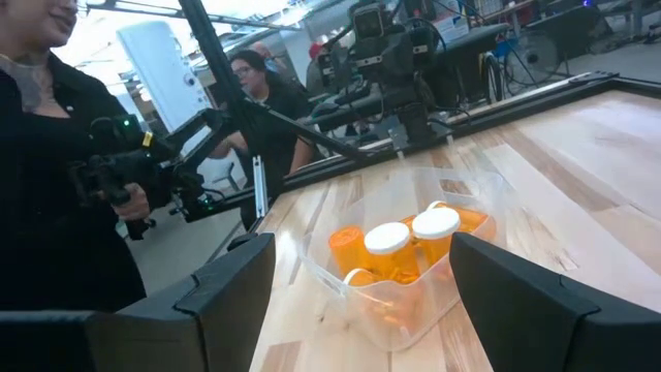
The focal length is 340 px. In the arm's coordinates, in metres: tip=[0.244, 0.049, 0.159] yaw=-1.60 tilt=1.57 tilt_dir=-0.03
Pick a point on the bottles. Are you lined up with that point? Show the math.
Bottles: at (387, 243)
Where the gripper would land if it went straight down: below the image
Gap right in the image ≈ 0.006 m
Gap up in the image ≈ 0.177 m
Image right, in the arm's axes = (cos(yaw), sin(yaw)) = (cos(-1.60), sin(-1.60)) = (-0.029, -1.000)
Image up, in the arm's axes = (-sin(yaw), cos(yaw)) = (1.000, -0.029)
Move = gap right × image right + gap up × image up = 0.006 × (-0.029, -1.000) + 0.177 × (1.000, -0.029) = (0.177, -0.011) m
Target = tip + move = (0.244, 0.049) + (0.177, -0.011) = (0.421, 0.038) m
Length of the move = √(0.177² + (-0.011)²) = 0.177 m
Lined up (within 0.02 m)? 0.177 ≥ 0.02, so no
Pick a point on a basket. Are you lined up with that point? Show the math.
Basket: at (414, 295)
Where the gripper would land if it went straight down: below the image
Gap right in the image ≈ 0.014 m
Gap up in the image ≈ 0.138 m
Image right, in the arm's axes = (cos(yaw), sin(yaw)) = (cos(-1.60), sin(-1.60)) = (-0.029, -1.000)
Image up, in the arm's axes = (-sin(yaw), cos(yaw)) = (1.000, -0.029)
Move = gap right × image right + gap up × image up = 0.014 × (-0.029, -1.000) + 0.138 × (1.000, -0.029) = (0.138, -0.018) m
Target = tip + move = (0.244, 0.049) + (0.138, -0.018) = (0.382, 0.031) m
Length of the move = √(0.138² + (-0.018)²) = 0.139 m
Lined up (within 0.02 m)? 0.139 ≥ 0.02, so no
